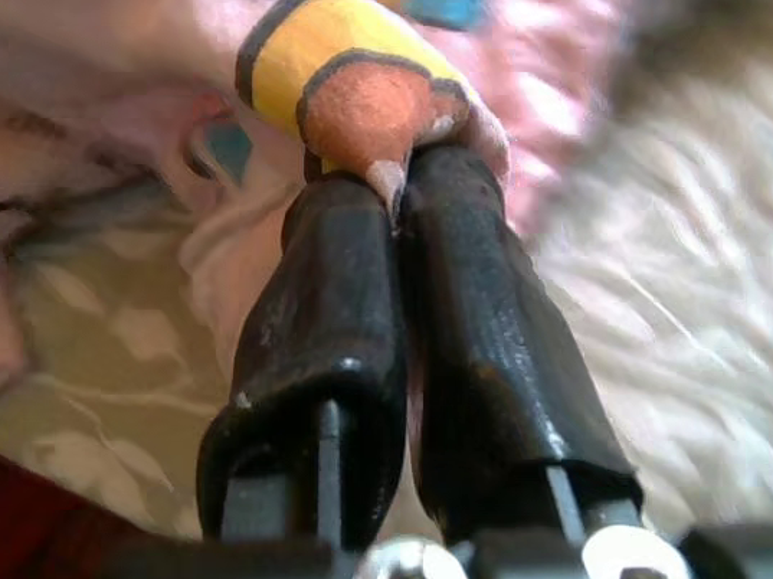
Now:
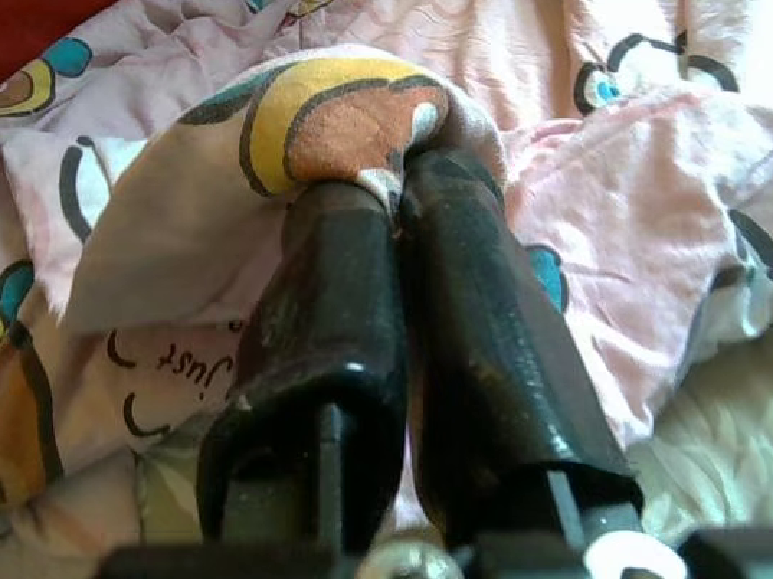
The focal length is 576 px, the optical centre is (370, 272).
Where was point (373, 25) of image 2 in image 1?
out of view
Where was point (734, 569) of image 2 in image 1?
on the gripper
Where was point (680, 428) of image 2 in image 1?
[630, 109]
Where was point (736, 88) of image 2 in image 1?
out of view
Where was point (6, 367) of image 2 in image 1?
out of view
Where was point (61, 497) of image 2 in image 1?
out of view
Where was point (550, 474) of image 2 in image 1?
on the gripper
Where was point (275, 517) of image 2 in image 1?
on the gripper
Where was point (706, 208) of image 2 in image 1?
out of view
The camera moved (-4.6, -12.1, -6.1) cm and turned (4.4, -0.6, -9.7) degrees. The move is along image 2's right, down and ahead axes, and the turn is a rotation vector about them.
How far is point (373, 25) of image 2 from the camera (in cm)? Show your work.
Same point in image 1: out of view, so can't triangulate
Estimated depth: about 49.7 cm
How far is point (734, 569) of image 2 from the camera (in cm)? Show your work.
Same point in image 1: it moves with the camera, so can't triangulate
Estimated depth: about 5.3 cm
